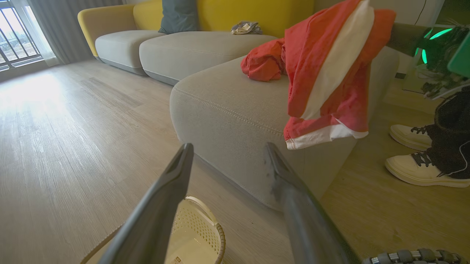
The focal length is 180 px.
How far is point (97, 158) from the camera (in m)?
0.84
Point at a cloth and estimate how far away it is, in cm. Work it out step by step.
Position in the image: (245, 28)
Endpoints: (231, 27), (260, 27)
Apparent span = 260 - 231 = 29 px
Real span: about 19.4 cm
Depth = focal length * real span / apparent span = 180 * 19.4 / 29 = 120.4 cm
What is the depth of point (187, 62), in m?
1.15
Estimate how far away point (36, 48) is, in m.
2.28
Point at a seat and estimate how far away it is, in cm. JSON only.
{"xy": [118, 44], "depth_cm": 167.7}
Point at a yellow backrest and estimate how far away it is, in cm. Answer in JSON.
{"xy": [276, 14], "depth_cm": 117.2}
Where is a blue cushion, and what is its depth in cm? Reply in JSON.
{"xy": [180, 20], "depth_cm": 158.5}
